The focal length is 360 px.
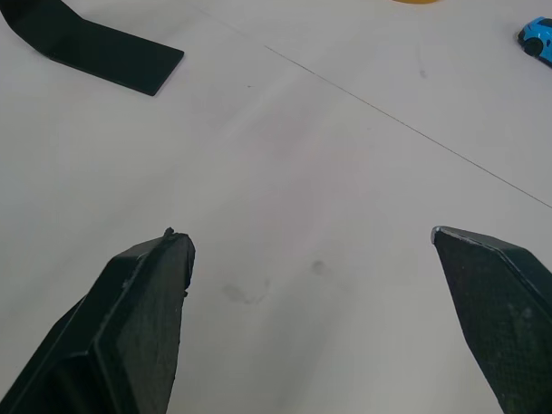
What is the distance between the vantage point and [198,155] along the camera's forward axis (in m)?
0.24

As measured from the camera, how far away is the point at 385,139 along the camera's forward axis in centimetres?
27.1

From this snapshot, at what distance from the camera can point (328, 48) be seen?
1.050 ft

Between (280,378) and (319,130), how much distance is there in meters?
0.17

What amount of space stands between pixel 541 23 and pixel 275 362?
413 millimetres

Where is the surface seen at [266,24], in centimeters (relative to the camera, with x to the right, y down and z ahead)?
(-0.8, -17.0, 32.8)

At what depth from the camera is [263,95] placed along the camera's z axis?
0.28m

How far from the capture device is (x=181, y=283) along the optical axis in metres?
0.09

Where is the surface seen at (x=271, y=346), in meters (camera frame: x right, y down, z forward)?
(-0.002, 0.072, 0.183)

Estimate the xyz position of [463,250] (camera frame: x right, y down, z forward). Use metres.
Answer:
(0.045, 0.011, 0.086)

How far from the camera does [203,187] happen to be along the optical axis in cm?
22.8

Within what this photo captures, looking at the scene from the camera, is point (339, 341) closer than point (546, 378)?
No

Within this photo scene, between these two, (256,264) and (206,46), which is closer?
(256,264)

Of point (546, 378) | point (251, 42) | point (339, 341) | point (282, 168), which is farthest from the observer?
point (251, 42)

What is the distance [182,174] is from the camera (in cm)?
23.1

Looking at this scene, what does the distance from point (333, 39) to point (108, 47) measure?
195mm

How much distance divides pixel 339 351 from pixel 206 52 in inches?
9.82

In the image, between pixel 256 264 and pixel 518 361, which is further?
pixel 256 264

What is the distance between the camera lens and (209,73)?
283 millimetres

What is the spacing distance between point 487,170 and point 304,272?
0.17 meters

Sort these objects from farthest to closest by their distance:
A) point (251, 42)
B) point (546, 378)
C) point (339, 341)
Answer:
point (251, 42) → point (339, 341) → point (546, 378)

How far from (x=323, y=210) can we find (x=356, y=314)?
0.222 feet

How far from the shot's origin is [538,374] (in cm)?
6.2
